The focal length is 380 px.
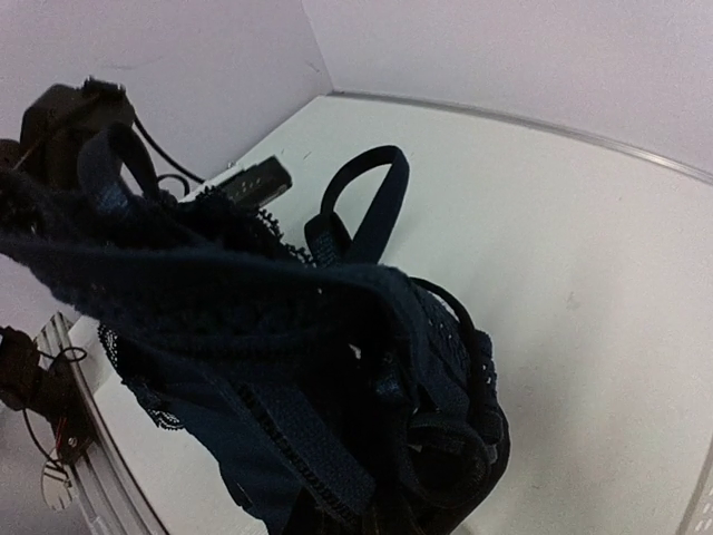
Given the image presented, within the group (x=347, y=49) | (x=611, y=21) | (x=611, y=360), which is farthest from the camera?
(x=347, y=49)

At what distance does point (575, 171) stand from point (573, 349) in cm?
25.7

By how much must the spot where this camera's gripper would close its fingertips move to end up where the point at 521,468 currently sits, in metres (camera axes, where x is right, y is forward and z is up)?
(0.138, 0.163, -0.109)

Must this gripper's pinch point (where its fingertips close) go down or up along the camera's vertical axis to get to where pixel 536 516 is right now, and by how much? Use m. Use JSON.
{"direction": "down", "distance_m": 0.140}

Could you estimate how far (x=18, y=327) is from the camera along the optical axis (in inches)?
19.64

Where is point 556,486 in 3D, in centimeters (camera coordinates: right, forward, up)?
(16.3, 23.7, -17.1)

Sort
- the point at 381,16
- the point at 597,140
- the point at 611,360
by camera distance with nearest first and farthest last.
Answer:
the point at 611,360, the point at 597,140, the point at 381,16

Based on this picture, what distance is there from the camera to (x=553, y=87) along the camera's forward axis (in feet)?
1.59

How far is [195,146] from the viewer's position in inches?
25.98

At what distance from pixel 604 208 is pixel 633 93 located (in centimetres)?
19.9

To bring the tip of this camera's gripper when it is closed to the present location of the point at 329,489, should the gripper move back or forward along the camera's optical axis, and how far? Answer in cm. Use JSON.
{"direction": "back", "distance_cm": 2.5}

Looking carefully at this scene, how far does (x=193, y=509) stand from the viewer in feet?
1.01

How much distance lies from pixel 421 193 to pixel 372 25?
39.1cm

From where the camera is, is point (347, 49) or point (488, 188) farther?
point (347, 49)

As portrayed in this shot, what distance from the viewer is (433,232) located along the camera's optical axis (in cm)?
44.0

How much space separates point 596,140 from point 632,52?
0.476 ft

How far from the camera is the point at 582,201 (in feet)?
1.31

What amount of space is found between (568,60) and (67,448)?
87.1 cm

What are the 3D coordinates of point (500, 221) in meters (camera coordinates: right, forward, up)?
(0.176, 0.419, 0.055)

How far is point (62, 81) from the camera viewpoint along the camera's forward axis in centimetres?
43.0

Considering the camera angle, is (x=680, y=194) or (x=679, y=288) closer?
(x=679, y=288)

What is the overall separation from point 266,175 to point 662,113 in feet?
1.75

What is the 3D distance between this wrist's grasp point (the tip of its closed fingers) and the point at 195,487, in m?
0.33

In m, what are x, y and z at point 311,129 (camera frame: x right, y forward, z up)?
(-0.072, 0.697, 0.265)

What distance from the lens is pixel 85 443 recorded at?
0.37m

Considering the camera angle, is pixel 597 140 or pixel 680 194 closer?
pixel 680 194

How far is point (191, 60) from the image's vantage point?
582mm
